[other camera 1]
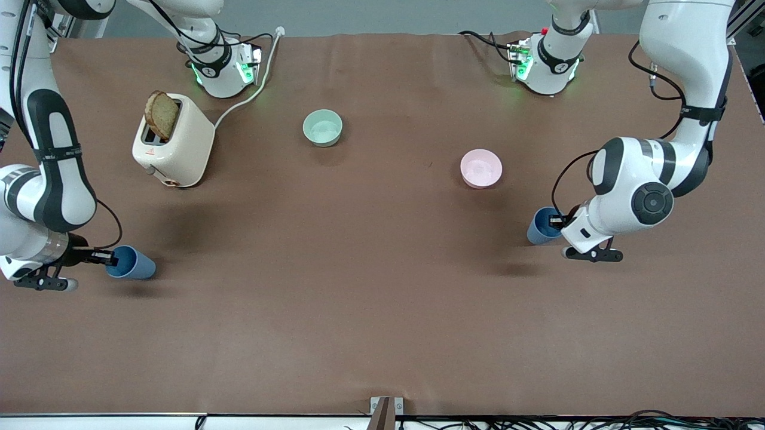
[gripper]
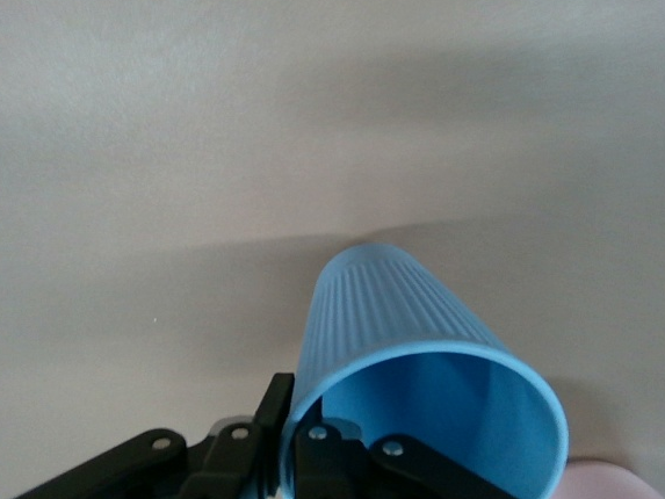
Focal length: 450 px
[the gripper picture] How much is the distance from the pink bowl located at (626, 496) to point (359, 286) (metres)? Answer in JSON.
{"value_m": 0.23}
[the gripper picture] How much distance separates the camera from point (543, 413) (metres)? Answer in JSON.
{"value_m": 0.13}
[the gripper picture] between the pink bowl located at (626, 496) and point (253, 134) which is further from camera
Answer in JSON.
{"value": "pink bowl located at (626, 496)"}
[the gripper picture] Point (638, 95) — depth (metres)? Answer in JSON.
{"value_m": 0.22}
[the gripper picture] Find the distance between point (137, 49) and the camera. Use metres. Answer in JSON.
{"value_m": 0.21}
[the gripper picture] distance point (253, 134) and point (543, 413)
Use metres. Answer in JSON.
{"value_m": 0.17}
